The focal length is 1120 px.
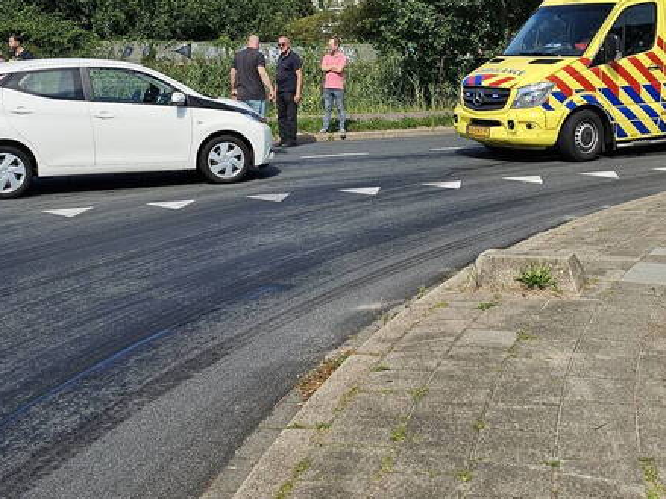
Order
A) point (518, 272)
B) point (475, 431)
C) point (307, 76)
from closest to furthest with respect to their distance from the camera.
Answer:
point (475, 431) → point (518, 272) → point (307, 76)

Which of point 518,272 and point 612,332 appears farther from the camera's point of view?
point 518,272

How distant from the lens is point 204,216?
1121cm

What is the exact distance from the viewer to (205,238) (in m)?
9.94

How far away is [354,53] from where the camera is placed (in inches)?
1384

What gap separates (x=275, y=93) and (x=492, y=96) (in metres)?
4.25

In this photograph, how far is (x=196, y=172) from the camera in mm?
13801

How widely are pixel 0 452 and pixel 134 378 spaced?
1.11 meters

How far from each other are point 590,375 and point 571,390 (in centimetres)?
27

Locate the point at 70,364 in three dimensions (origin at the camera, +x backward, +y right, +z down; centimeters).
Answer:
(-615, -141, 61)

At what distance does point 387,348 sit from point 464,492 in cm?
200

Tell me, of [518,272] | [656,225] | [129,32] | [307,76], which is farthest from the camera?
[129,32]

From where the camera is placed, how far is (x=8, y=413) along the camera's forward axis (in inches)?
211

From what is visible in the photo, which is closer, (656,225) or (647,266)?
(647,266)

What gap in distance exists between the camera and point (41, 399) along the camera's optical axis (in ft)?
18.3

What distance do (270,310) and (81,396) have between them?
1.92m

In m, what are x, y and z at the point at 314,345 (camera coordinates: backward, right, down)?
(-6.45, -0.10, 0.54)

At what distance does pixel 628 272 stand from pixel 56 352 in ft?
12.3

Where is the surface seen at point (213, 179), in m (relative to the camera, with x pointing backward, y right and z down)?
(-13.63, -1.45, -0.86)

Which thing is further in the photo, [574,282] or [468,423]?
[574,282]

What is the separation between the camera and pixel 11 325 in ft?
22.9

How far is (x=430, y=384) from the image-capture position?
508 cm

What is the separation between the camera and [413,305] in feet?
22.4
